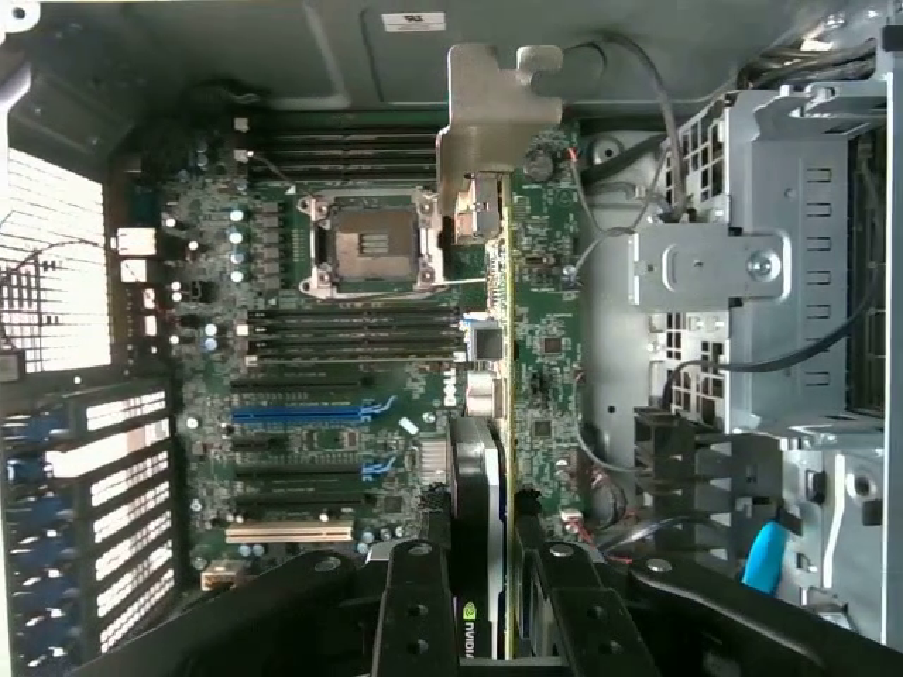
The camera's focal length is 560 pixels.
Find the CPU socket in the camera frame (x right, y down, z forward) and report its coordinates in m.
[-0.052, -0.075, 0.382]
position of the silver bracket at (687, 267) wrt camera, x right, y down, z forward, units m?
[0.133, -0.044, 0.309]
